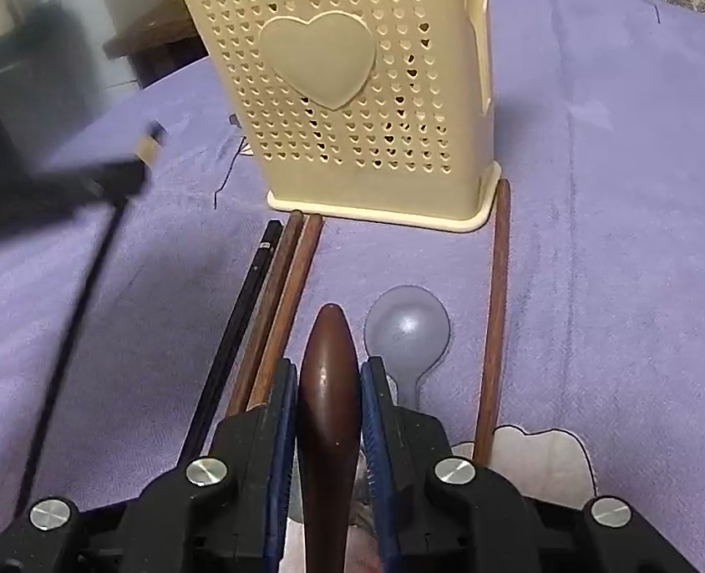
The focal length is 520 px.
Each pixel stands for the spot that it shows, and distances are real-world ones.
What is the Euclidean distance between the point at x=267, y=541 and the point at x=279, y=295? Tell me briefly.
=> ~18.9 centimeters
Next, the distance between the point at x=202, y=188 and the point at x=200, y=282. Tell me briefly.
=> It comes to 9.2 centimeters.
I'd like to know how much farther the point at x=32, y=109 is than the point at x=431, y=98 from where the camera is. Tell me briefly.
=> It's 64.0 centimeters farther away.
Tell me which of the point at x=279, y=295 and the point at x=202, y=188 is more distant from the lens. Tell me briefly.
=> The point at x=202, y=188, it's more distant.
How far from the camera would you say the point at x=200, y=282 is? Tell me briefly.
=> I'd estimate 27.2 centimeters.
